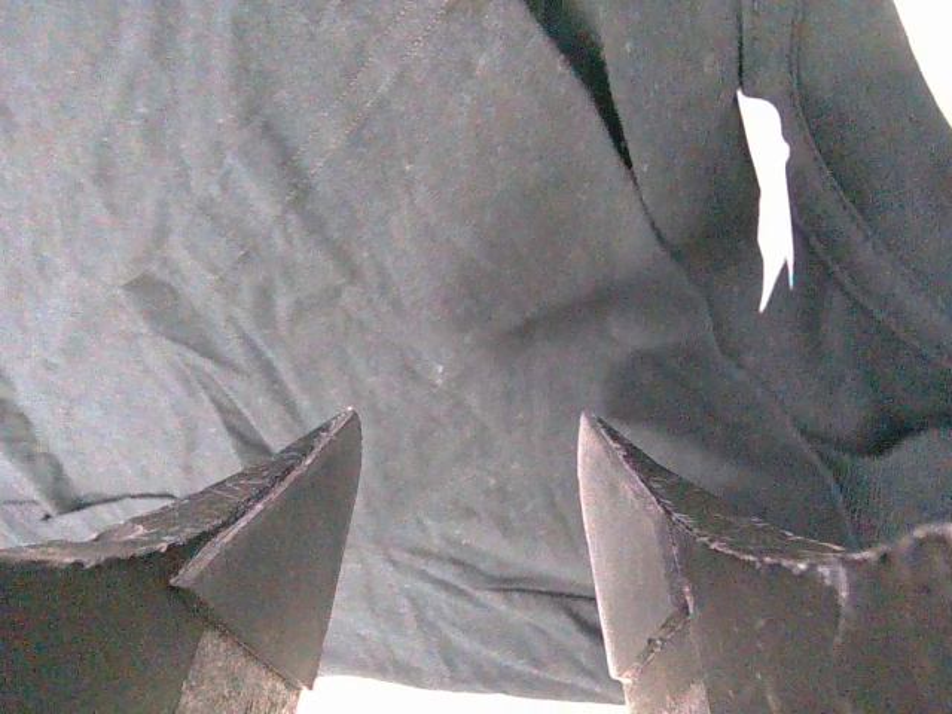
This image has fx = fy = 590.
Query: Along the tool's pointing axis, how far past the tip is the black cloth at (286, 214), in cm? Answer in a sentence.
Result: Counting only the direction the gripper points, the black cloth at (286, 214) is ahead of the jaw tips by 6.8 cm.
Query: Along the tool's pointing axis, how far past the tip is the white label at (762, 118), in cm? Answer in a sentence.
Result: Counting only the direction the gripper points, the white label at (762, 118) is ahead of the jaw tips by 2.7 cm.
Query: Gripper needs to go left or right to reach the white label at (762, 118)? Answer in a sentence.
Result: Measured against the claw, the white label at (762, 118) lies right.
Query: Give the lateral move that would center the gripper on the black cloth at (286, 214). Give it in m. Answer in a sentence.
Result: The TCP must translate sideways to align with the black cloth at (286, 214), by 0.058 m left.
